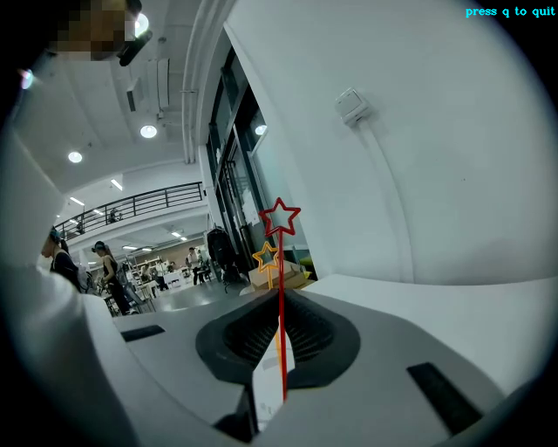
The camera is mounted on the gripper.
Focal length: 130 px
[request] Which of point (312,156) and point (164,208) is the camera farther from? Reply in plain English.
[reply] Comparing how far point (312,156) and point (164,208) are from the camera, the farther is point (164,208).
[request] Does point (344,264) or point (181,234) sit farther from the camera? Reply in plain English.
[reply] For point (344,264) versus point (181,234), the deeper object is point (181,234).
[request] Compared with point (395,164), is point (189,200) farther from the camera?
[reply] Yes
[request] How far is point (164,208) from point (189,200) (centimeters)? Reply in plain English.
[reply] Measured point to point, point (164,208) and point (189,200) are 86.6 cm apart.
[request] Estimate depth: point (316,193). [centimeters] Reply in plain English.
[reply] Point (316,193) appears at a camera distance of 47.2 cm.
